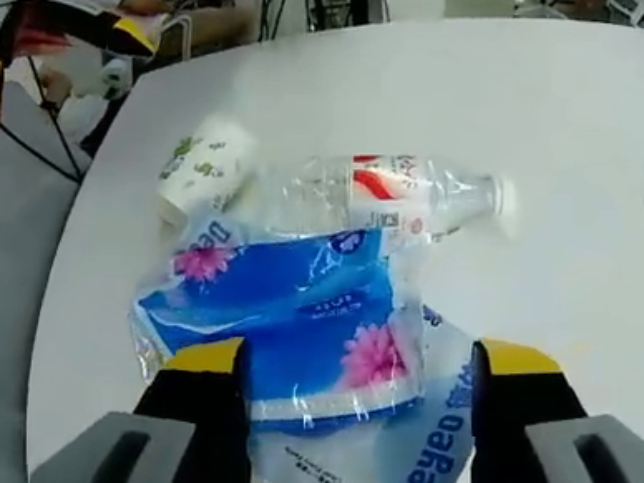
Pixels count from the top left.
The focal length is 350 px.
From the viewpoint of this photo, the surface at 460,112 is 32.7 cm away.
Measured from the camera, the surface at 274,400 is 15.7 cm away.
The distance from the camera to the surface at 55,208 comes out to 32.3 cm.
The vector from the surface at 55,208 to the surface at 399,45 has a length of 50.4 cm.
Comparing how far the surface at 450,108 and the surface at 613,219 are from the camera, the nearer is the surface at 613,219.
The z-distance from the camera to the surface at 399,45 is 43.5 cm.
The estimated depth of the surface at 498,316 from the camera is 20.2 cm.
